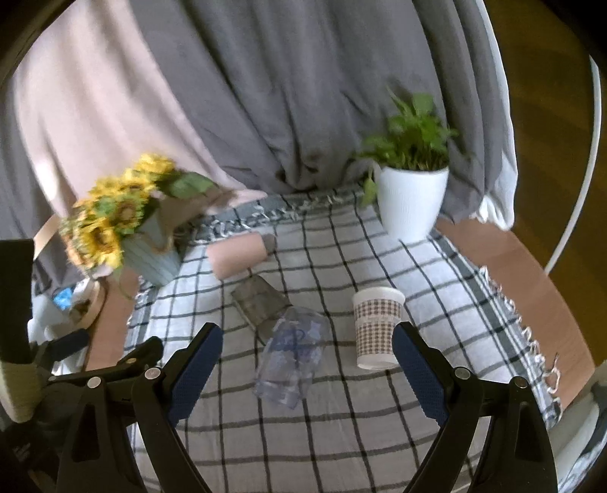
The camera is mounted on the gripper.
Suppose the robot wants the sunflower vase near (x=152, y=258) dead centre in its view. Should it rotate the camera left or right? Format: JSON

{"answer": "left"}

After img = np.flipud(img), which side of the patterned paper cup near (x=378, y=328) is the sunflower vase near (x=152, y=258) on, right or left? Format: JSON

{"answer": "left"}

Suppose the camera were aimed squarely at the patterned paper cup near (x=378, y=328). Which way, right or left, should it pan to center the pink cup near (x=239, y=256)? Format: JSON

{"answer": "left"}

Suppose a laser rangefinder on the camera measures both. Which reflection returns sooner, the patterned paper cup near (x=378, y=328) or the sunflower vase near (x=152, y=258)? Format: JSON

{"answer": "the patterned paper cup"}

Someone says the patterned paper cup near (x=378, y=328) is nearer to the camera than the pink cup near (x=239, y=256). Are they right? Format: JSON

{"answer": "yes"}

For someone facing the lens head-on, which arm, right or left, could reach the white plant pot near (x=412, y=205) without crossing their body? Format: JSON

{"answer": "left"}

